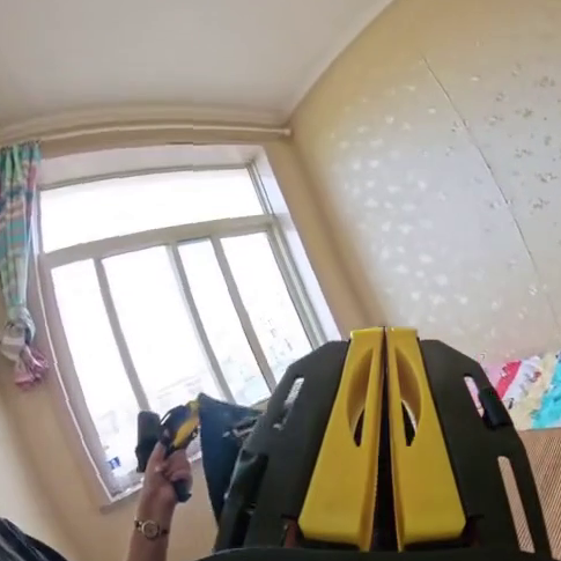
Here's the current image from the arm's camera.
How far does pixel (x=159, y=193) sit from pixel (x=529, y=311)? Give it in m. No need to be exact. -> 2.8 m
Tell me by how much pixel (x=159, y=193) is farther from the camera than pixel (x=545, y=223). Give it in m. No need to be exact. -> 1.2 m
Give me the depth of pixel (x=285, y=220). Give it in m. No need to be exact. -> 2.7 m
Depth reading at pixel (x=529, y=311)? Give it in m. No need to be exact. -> 1.5 m
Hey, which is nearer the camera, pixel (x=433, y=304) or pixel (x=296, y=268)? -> Pixel (x=433, y=304)
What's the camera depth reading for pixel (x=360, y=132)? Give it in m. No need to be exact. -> 2.3 m
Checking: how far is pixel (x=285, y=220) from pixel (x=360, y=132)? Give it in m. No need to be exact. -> 0.9 m
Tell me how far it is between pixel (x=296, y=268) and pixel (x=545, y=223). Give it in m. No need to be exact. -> 1.9 m
